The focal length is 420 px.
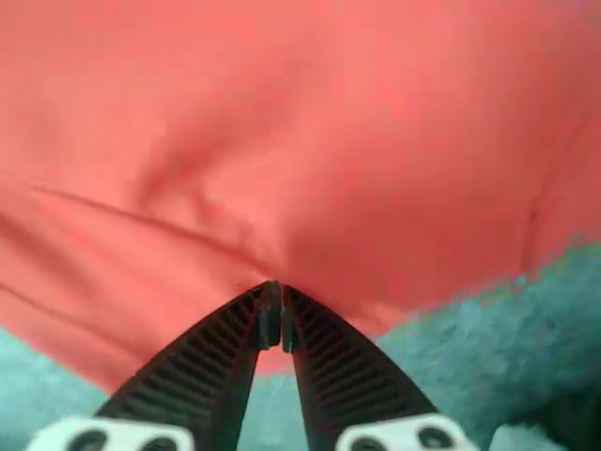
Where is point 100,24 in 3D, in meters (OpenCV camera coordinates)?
(-0.054, -0.052, 0.110)

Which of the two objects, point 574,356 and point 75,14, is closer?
point 75,14

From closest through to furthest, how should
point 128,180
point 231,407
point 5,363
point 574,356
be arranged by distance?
point 231,407
point 128,180
point 574,356
point 5,363

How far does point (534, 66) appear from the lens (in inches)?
4.21

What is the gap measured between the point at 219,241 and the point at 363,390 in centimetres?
6.8

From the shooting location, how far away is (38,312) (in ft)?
0.522

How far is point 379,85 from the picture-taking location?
113 mm

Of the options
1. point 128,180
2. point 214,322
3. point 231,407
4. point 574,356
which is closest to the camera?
point 231,407

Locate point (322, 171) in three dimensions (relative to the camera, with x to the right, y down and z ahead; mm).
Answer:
(4, -16, 127)

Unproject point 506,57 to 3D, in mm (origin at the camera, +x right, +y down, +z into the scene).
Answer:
(49, -42, 106)

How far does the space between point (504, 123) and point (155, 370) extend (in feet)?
0.349

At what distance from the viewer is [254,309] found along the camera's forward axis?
121 mm

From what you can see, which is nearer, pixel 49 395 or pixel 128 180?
pixel 128 180

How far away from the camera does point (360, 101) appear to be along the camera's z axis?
11.6 centimetres

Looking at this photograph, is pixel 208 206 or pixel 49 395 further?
pixel 49 395

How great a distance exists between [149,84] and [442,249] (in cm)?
10.1

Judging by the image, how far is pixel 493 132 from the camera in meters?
0.116

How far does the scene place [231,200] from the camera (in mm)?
129

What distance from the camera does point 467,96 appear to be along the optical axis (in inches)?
4.40

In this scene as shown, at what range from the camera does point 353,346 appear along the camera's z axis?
10.3cm

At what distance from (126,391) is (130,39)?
3.40 inches

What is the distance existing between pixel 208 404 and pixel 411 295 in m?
0.086

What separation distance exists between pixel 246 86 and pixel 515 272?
10.3cm
